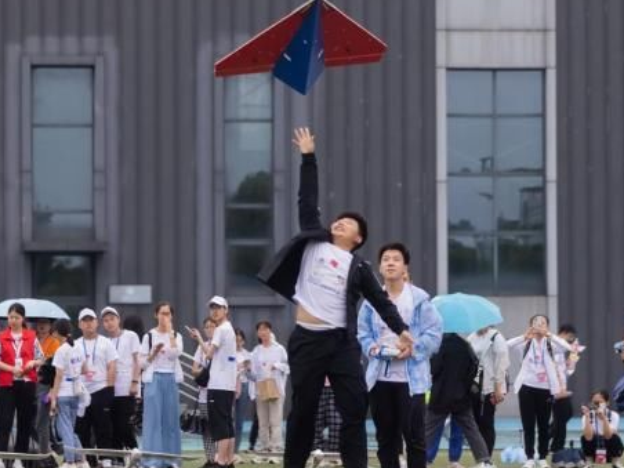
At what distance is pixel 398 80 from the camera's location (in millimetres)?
40498

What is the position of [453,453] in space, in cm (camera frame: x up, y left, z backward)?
(-233, -150, -2403)

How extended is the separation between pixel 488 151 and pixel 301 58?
2284cm

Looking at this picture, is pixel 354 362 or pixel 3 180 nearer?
pixel 354 362

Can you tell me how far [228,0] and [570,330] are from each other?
44.0 ft

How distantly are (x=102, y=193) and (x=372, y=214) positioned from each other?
4796mm

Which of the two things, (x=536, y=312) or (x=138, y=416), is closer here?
(x=138, y=416)

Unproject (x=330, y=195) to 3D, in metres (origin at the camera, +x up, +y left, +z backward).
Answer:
(0.69, -0.33, -40.12)

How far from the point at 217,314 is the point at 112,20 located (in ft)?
54.1

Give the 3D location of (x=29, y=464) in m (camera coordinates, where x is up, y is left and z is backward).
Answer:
(-2.54, 3.10, -24.95)

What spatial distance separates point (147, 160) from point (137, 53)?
6.26ft

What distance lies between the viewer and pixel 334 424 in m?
25.1

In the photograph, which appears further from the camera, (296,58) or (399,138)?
(399,138)

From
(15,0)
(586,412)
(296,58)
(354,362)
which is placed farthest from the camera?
(15,0)

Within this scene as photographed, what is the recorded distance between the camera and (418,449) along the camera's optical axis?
1611 centimetres

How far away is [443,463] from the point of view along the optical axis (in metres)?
26.2

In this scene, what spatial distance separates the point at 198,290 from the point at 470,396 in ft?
55.2

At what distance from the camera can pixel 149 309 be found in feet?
132

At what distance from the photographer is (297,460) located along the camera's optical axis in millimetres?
15763

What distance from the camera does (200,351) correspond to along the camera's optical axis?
25357 mm

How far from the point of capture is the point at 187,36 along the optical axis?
40.0m

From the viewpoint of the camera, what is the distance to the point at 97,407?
24.8m

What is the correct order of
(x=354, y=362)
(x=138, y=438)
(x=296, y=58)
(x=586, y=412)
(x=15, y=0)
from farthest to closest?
(x=15, y=0) > (x=138, y=438) > (x=586, y=412) > (x=296, y=58) > (x=354, y=362)
